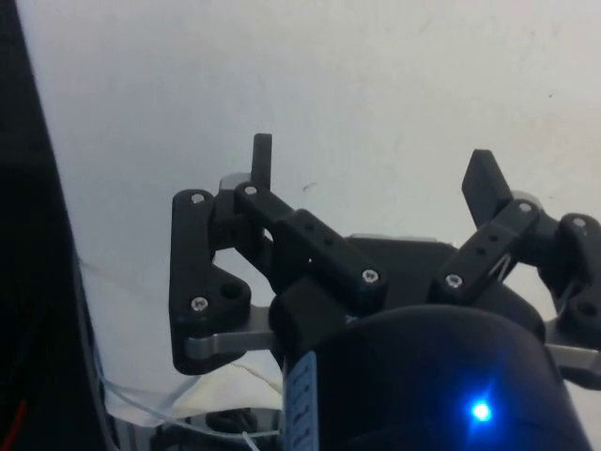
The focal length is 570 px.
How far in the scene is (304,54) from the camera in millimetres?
452

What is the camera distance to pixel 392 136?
498mm

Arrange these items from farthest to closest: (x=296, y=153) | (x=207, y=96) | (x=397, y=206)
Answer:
1. (x=397, y=206)
2. (x=296, y=153)
3. (x=207, y=96)

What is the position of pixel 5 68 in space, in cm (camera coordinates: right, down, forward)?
(-63.8, -36.0, 123.6)

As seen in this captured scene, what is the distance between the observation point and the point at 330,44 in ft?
1.47

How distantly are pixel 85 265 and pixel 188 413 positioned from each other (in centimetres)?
27.2

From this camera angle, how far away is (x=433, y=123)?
490 mm

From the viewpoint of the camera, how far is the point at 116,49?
1.487 feet

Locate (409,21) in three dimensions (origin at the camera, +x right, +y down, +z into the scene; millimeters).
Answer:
(81, -162, 434)

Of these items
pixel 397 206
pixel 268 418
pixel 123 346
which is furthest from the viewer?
pixel 268 418

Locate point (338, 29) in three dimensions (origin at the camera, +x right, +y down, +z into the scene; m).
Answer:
(0.028, -0.158, 0.439)

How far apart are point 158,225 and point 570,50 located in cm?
39.5

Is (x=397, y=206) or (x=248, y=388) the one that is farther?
(x=248, y=388)

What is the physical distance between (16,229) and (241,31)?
3.201 feet

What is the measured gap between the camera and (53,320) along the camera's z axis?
107.7 cm

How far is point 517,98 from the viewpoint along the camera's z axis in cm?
47.4

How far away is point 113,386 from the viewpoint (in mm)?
746

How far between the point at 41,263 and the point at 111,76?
32.10 inches

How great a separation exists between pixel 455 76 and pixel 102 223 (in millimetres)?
357

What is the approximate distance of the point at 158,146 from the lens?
509 mm

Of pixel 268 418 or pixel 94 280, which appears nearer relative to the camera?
pixel 94 280

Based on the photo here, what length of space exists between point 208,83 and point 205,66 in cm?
1.4

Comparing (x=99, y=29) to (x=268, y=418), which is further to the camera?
(x=268, y=418)
